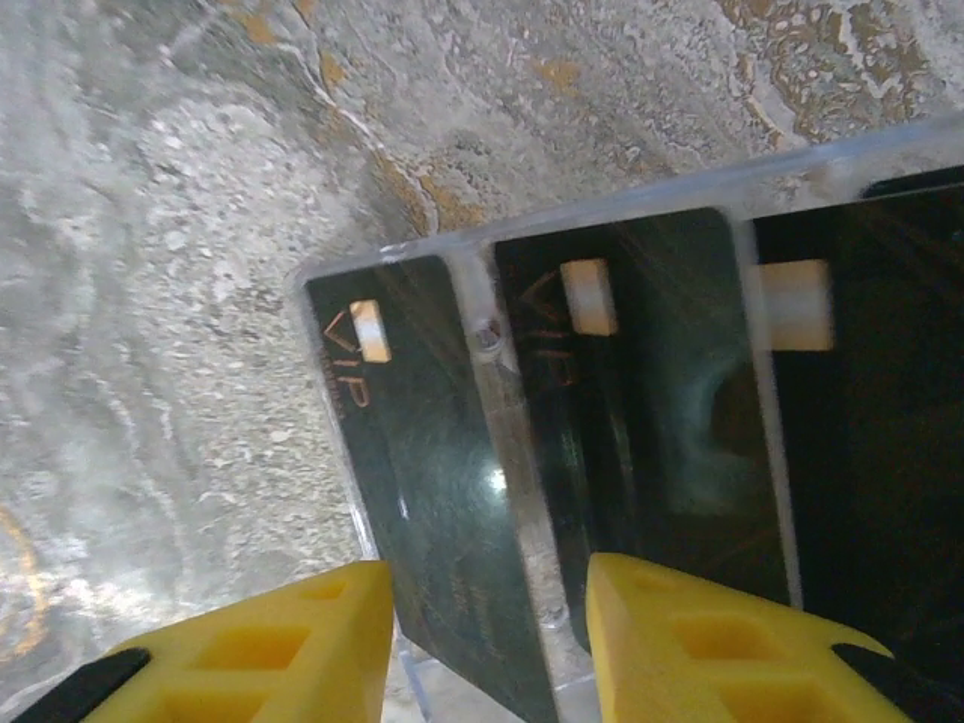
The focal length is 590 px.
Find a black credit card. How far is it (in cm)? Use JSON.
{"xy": [396, 365], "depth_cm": 10.4}
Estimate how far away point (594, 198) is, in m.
0.134
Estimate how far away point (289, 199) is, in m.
0.121
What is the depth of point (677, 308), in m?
0.075
